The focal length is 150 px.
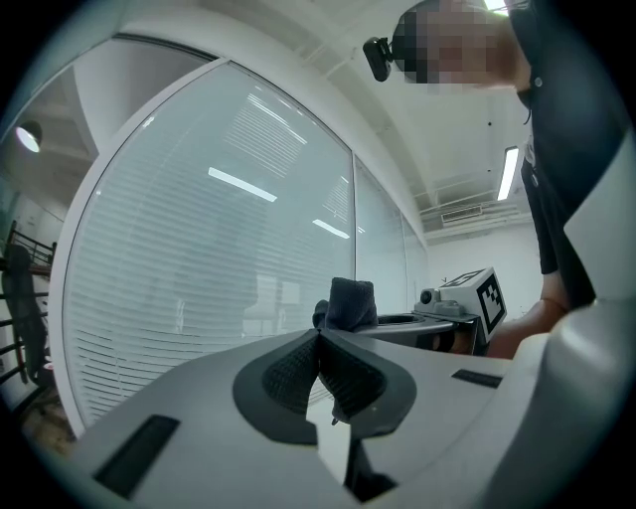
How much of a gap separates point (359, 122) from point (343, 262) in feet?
5.282

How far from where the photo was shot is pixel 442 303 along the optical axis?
0.133 meters

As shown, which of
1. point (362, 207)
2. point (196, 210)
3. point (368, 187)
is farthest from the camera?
point (368, 187)

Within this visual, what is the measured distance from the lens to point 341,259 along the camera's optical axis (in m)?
0.729

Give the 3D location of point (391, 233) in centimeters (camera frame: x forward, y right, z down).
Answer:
(124.7, 65.8, -20.7)

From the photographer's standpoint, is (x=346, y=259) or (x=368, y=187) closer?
(x=346, y=259)

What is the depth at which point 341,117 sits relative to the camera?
1016 millimetres

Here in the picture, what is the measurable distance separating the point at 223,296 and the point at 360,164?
1.259 metres

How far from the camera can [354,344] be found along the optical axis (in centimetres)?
7.7

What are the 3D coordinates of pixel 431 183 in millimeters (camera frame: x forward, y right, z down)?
(2082, 1993, -1271)

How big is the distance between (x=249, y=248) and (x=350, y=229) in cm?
55.8

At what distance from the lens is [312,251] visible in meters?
0.610

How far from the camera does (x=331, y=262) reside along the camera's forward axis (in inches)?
26.68

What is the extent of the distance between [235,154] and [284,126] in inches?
13.59

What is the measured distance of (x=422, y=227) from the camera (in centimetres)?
247.6

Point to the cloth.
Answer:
(350, 302)

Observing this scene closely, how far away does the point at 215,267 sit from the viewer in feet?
1.198

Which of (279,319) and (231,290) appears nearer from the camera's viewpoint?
(231,290)
